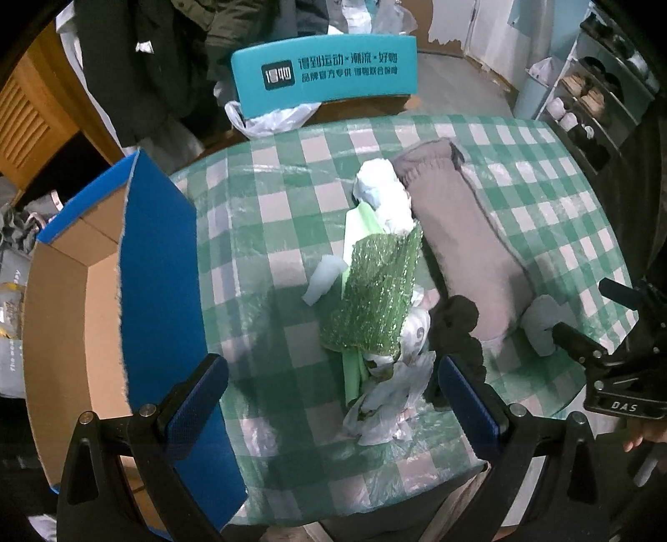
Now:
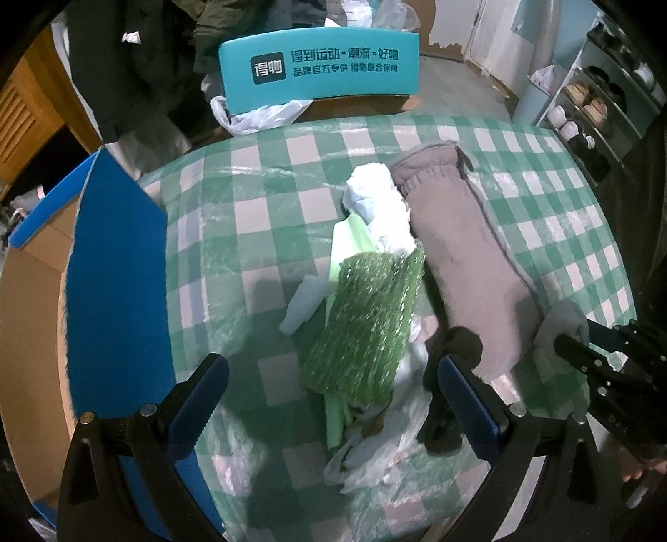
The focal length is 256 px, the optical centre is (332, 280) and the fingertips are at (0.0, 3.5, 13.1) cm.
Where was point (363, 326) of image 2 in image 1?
[374, 290]
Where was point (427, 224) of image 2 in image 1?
[426, 209]
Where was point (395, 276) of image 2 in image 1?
[399, 250]
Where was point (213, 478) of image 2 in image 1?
[240, 442]
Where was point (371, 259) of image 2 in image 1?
[378, 239]
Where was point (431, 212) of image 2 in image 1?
[429, 199]
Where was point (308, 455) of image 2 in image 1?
[328, 413]
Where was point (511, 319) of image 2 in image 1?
[505, 292]
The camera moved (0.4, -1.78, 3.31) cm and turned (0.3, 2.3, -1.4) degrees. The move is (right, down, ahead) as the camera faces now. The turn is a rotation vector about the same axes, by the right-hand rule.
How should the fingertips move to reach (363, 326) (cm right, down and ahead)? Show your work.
In image 1: (374, 290)
Lens distortion: small
Without the rotation = (374, 290) rotated by (-0.3, -2.3, 1.4) degrees = (363, 292)
Disparity in y = 292 - 326 = -34 px
Pixels from centre = 292 - 280 = 12 px
Depth = (focal length * move down - pixels from centre * move ahead) / disparity = (256 * (-1.78) - 12 * 3.31) / (-34) = (-455.68 - 39.72) / (-34) = -495.4 / (-34) = 14.6 cm
Right of the camera = (x - centre x) * depth / focal length = (363 - 332) * 14.6 / 256 = 1.8 cm
Down from the camera = (y - centre y) * depth / focal length = (326 - 280) * 14.6 / 256 = 2.6 cm
From the fingertips = (right, down, depth) - fingertips = (1.8, 2.6, 14.6) - (0.0, 3.5, 13.1) = (1.8, -0.9, 1.5) cm
Would the fingertips close on that exact spot? no
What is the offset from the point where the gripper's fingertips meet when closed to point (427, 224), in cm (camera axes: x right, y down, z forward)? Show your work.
In image 1: (426, 209)
Lens distortion: too large to triangulate
Depth by eye ~ 18.2 cm
Right of the camera ~ 7.2 cm
Down from the camera ~ -4.3 cm
From the fingertips = (right, down, depth) - fingertips = (7.2, -4.3, 18.2) - (0.0, 3.5, 13.1) = (7.2, -7.8, 5.1) cm
Would the fingertips close on that exact spot? no
